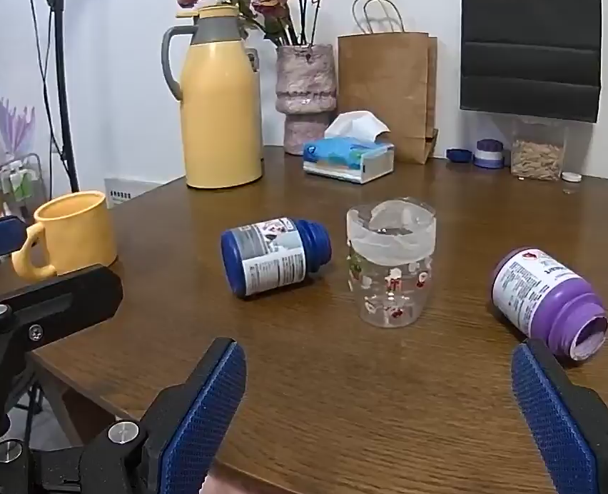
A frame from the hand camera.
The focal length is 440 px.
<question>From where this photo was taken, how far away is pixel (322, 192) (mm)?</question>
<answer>It's roughly 696 mm from the lens.</answer>
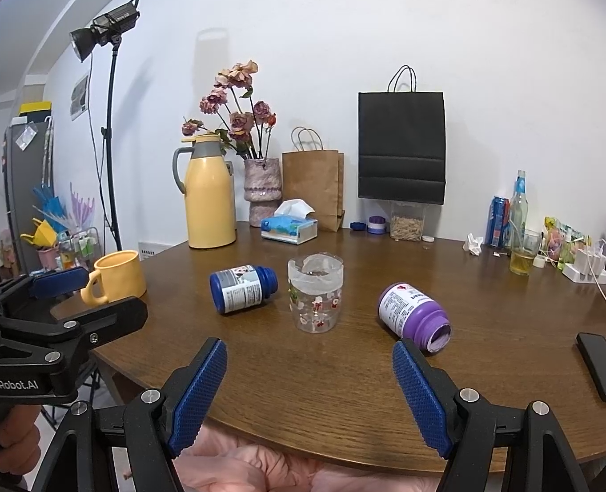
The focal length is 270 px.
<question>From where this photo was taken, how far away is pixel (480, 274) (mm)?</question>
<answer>It's roughly 527 mm from the lens.</answer>
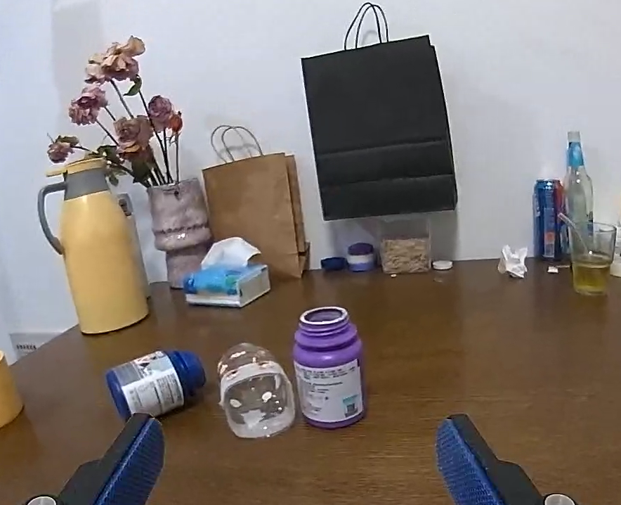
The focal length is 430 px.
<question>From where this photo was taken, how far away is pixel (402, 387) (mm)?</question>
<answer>It's roughly 413 mm from the lens.</answer>
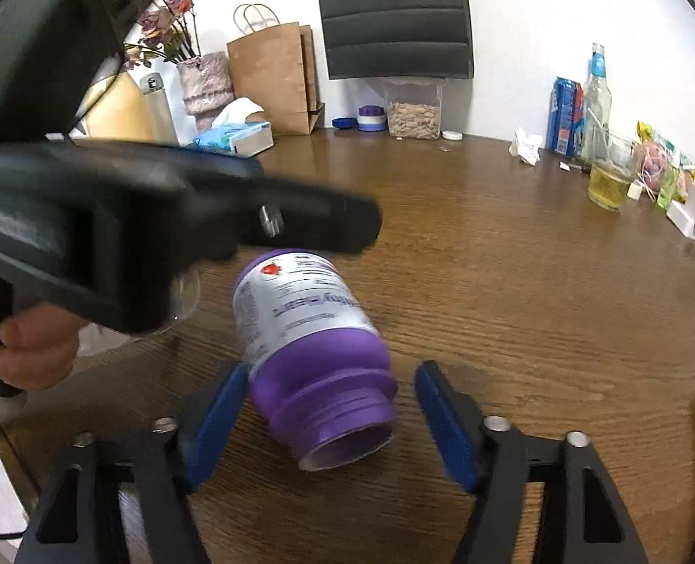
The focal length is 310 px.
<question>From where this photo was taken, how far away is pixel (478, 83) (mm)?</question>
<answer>It's roughly 475 mm from the lens.</answer>
